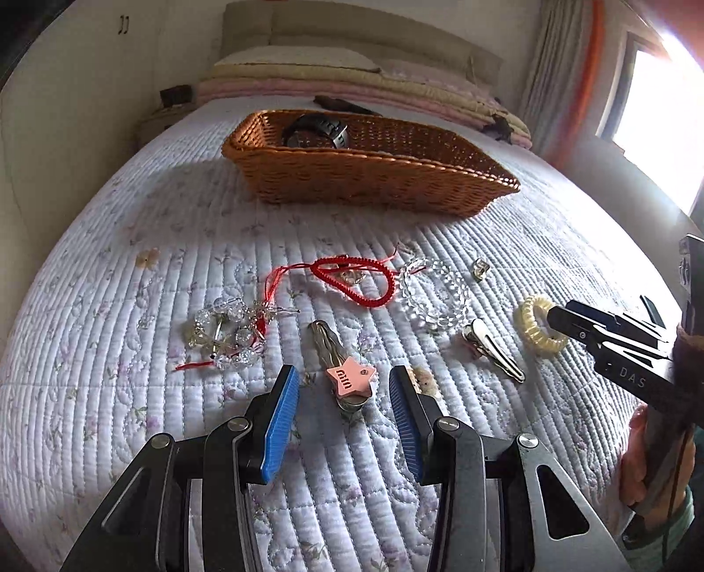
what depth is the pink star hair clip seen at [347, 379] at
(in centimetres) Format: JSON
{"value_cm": 12.1}
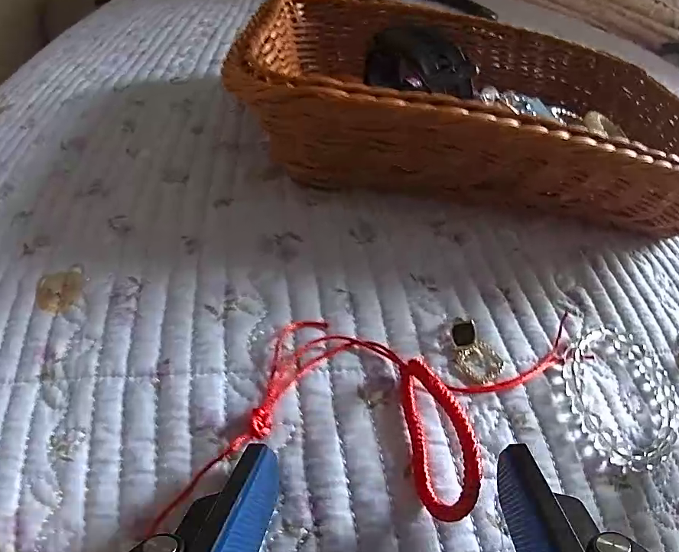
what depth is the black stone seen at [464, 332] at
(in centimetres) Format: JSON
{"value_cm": 15.8}
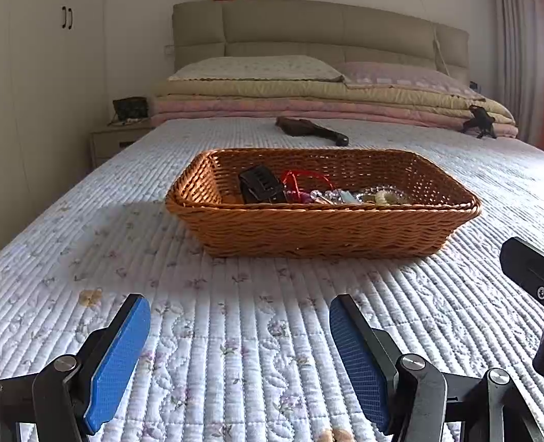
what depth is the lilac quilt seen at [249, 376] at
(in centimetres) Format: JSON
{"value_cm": 17.0}
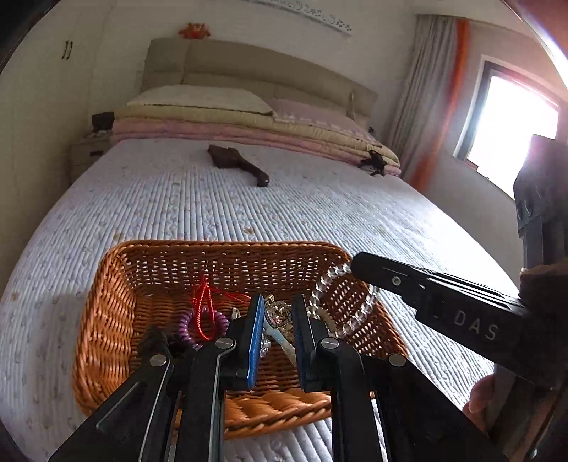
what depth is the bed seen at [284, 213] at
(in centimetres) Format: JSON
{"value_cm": 46.1}
